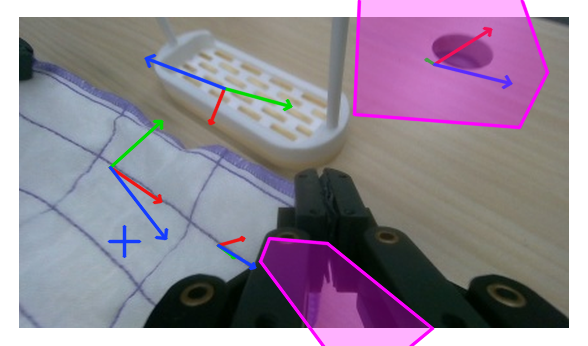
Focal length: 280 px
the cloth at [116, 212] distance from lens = 18 cm.
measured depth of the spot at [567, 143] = 19 cm.
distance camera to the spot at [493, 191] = 18 cm.
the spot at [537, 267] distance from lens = 15 cm.
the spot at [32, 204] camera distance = 18 cm.
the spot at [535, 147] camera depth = 19 cm.
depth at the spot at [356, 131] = 21 cm.
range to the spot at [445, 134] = 20 cm.
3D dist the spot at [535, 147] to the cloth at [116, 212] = 28 cm.
